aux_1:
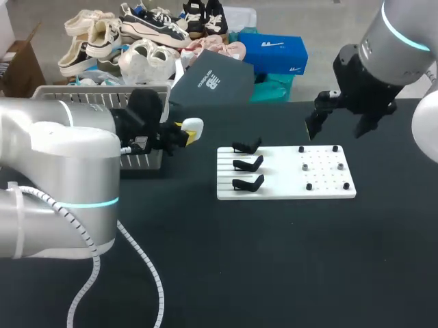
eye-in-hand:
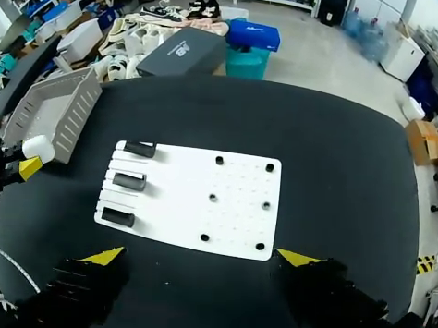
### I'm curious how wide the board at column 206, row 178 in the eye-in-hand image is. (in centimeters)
15.8

